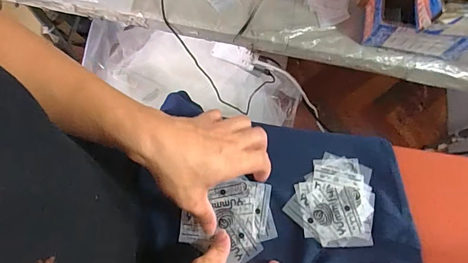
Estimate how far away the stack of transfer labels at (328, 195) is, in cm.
41.2
